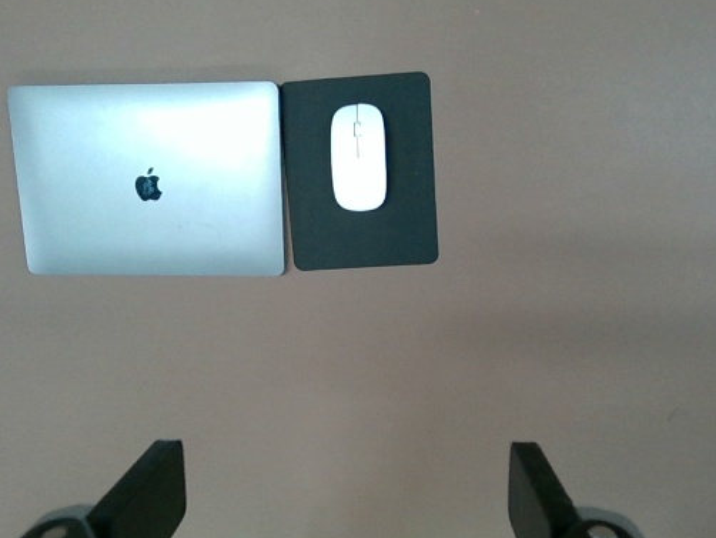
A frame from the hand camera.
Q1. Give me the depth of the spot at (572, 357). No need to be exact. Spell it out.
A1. six hundred twenty-seven millimetres

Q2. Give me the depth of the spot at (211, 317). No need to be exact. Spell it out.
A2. six hundred fifty-four millimetres

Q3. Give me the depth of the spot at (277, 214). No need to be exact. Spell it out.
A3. six hundred seventeen millimetres

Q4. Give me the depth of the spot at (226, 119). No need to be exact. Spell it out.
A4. six hundred one millimetres

